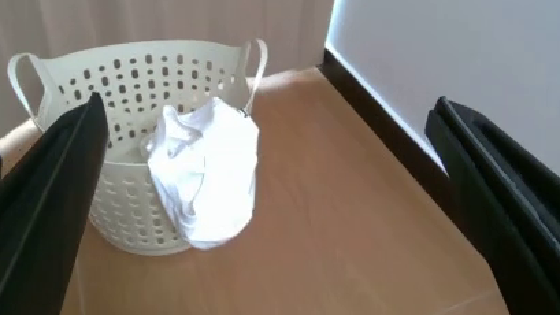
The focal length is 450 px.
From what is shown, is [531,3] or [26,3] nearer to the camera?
[531,3]

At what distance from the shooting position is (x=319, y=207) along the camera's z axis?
3.539ft

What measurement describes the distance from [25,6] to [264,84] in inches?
27.46

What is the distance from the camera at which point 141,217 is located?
79.9 cm

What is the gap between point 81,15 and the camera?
1020 mm

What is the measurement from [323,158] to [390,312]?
16.65 inches

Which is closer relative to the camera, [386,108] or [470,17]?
[470,17]

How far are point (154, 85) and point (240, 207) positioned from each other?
1.491 ft

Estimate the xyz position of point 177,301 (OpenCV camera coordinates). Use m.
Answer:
(-0.203, 0.284, 0.882)

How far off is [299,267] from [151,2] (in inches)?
28.16

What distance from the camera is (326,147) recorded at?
122.1cm

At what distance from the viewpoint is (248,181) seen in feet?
2.332

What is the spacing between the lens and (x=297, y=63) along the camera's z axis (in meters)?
1.406

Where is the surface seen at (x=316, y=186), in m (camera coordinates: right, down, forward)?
(0.088, 0.071, 1.119)

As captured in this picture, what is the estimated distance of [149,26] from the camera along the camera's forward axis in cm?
110.4

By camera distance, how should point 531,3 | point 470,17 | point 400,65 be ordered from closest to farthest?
point 531,3 < point 470,17 < point 400,65

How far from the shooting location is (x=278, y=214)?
41.37 inches

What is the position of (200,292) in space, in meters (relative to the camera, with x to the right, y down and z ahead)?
(-0.160, 0.270, 0.901)

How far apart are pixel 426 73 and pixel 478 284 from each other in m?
0.469

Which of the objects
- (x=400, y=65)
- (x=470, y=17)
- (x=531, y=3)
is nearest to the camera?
(x=531, y=3)

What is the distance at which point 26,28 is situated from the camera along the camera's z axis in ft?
3.238

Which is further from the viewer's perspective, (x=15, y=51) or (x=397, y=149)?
(x=397, y=149)

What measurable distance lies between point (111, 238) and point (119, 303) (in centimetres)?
12.7
